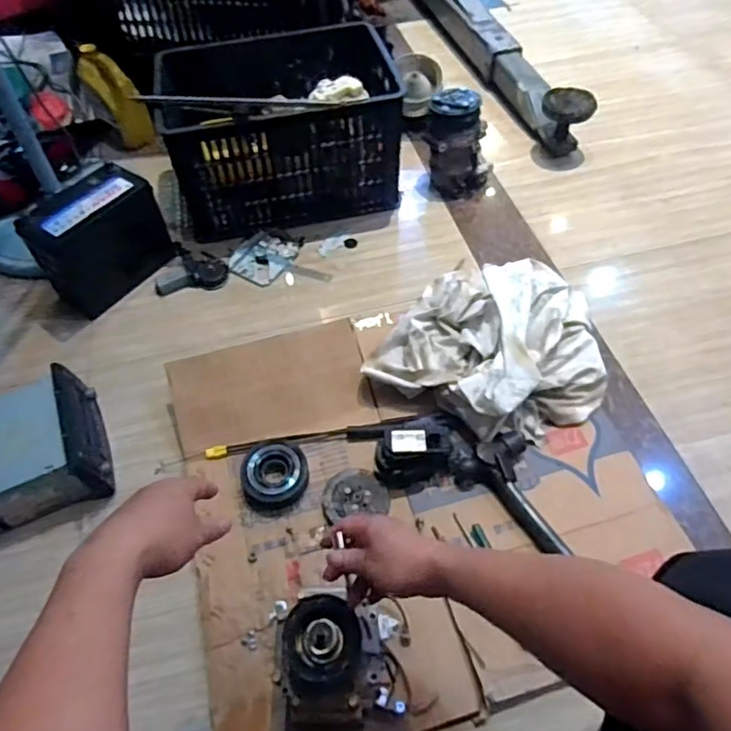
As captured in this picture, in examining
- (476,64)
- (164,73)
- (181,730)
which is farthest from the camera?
(476,64)

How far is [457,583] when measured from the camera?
1.678 feet

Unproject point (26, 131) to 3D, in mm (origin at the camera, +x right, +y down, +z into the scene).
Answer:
(-744, -512, 1247)

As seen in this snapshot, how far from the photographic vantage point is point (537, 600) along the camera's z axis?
0.44 meters

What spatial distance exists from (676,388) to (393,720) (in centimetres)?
69.3

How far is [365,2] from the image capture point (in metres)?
1.93

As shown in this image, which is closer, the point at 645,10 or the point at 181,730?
the point at 181,730

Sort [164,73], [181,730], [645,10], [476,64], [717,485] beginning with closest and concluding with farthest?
1. [181,730]
2. [717,485]
3. [164,73]
4. [476,64]
5. [645,10]

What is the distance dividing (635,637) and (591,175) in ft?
4.29

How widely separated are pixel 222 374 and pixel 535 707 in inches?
26.14

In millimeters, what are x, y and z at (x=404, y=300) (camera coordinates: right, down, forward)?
(78, -134, 1200)

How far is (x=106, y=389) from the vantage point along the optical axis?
1.07 meters

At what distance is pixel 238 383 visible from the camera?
3.343 feet

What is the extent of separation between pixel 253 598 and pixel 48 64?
62.82 inches

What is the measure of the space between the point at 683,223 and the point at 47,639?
1.38 metres

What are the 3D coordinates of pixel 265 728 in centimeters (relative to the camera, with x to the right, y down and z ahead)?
(-12.6, 45.5, 76.4)

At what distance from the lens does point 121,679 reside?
0.35 m

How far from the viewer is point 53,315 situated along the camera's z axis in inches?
47.10

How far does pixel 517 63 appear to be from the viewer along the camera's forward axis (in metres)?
1.55

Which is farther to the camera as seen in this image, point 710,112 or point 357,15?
point 357,15

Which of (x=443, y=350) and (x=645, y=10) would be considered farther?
(x=645, y=10)

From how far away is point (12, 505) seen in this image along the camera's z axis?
88.2cm

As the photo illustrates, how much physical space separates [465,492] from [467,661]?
238 millimetres
